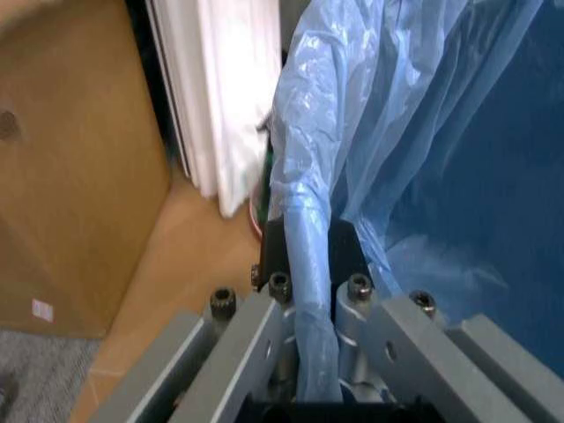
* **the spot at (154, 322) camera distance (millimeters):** 533
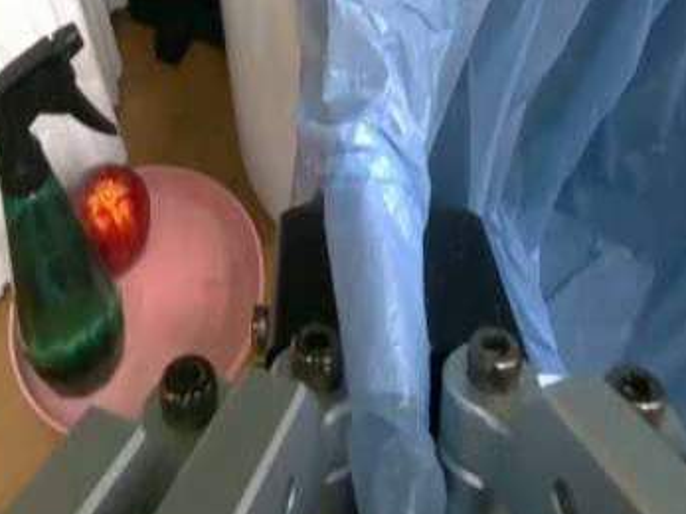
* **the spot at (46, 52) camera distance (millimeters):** 374
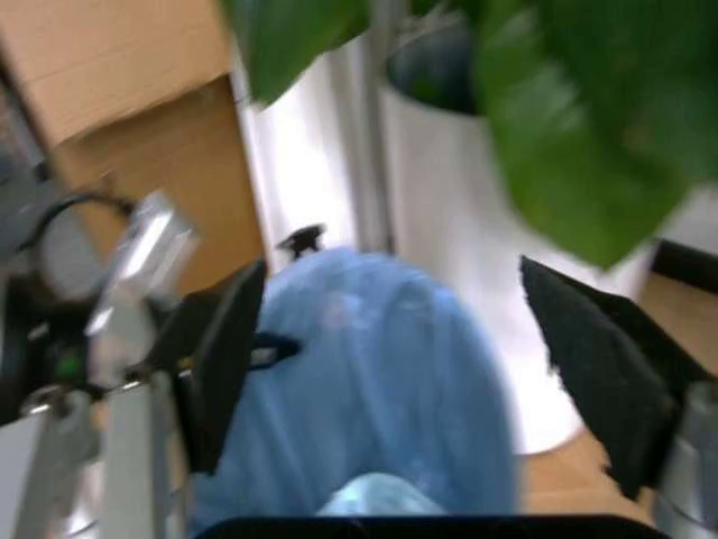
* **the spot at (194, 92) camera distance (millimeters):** 734
